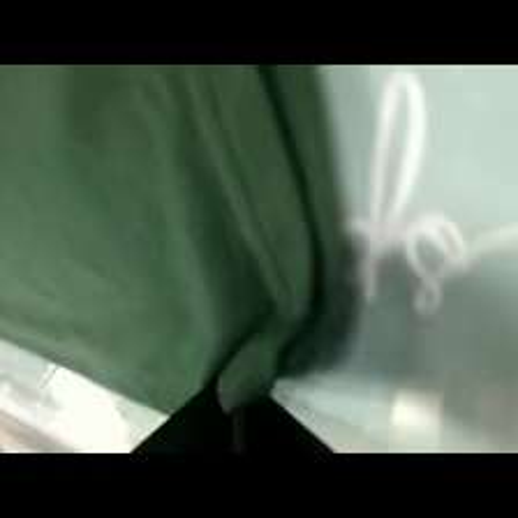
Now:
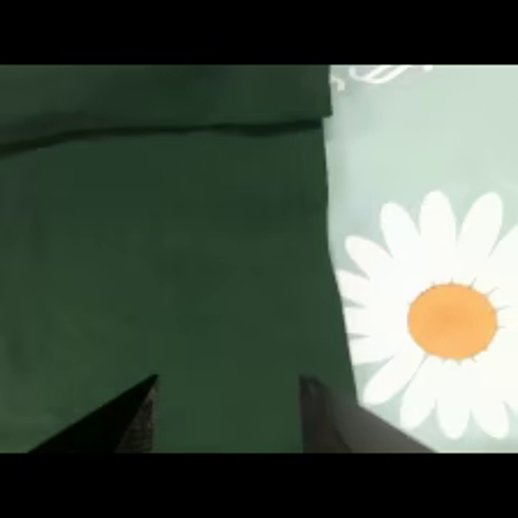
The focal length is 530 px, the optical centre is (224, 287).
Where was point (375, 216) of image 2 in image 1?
out of view
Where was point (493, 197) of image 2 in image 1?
out of view
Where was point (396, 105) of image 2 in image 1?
out of view
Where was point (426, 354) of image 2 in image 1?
out of view
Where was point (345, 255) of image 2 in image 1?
out of view
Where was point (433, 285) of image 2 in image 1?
out of view
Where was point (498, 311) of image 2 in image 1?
out of view
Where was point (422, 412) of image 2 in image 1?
out of view
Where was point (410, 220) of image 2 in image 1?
out of view
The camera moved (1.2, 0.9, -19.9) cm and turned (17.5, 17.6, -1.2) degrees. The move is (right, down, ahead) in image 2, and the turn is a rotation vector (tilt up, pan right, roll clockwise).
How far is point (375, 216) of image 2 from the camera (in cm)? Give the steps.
In image 1: out of view, so can't triangulate
Depth ≈ 25.6 cm
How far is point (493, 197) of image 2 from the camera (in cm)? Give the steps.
In image 1: out of view, so can't triangulate
Depth ≈ 23.4 cm
